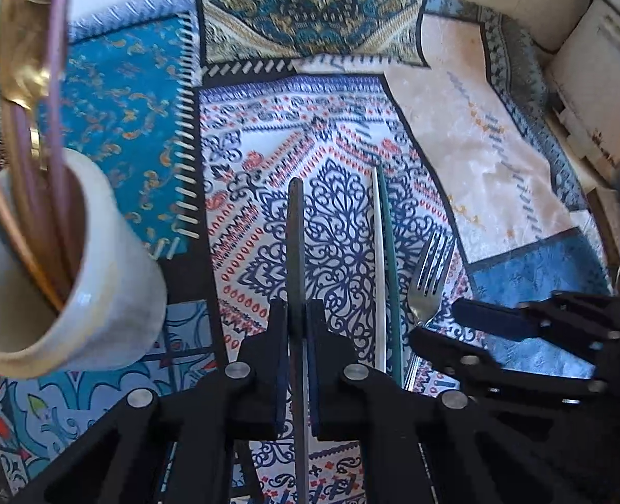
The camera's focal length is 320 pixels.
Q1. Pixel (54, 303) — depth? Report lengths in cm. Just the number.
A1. 11.2

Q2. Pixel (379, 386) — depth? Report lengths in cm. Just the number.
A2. 7.5

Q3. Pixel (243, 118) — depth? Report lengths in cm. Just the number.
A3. 22.2

